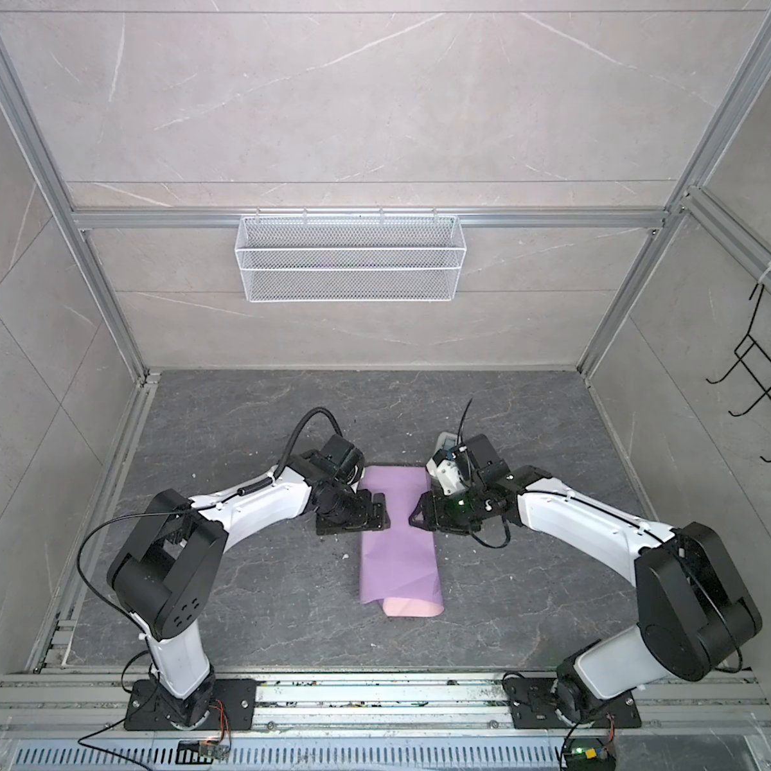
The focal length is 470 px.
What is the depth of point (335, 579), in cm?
88.6
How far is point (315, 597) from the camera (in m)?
0.864
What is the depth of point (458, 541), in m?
0.933
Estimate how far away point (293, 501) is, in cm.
61.9
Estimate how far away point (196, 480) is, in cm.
102.3
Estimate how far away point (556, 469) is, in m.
1.046
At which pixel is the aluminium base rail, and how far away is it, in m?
(468, 712), 0.746 m
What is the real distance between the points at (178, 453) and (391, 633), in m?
0.600
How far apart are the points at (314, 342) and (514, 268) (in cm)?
49.9
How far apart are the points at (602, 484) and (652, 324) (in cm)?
36.9
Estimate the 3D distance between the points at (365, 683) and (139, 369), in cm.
92.4
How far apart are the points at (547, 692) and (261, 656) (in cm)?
47.3
